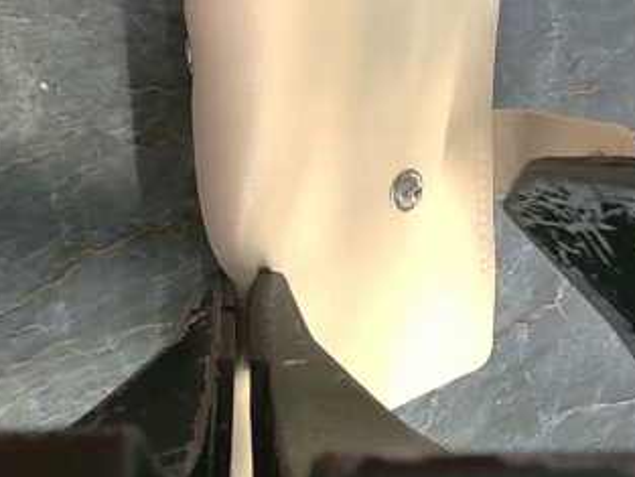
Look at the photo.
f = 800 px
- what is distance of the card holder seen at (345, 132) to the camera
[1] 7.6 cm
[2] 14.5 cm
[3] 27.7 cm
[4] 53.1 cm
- 2
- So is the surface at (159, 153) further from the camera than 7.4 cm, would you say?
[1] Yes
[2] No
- 1
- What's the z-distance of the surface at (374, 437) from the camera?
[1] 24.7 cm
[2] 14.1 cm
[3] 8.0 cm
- 3
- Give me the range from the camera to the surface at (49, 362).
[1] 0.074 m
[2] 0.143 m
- 2
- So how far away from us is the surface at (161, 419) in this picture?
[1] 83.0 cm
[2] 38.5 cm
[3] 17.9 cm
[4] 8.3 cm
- 4
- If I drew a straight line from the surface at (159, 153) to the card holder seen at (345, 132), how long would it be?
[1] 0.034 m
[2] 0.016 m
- 1
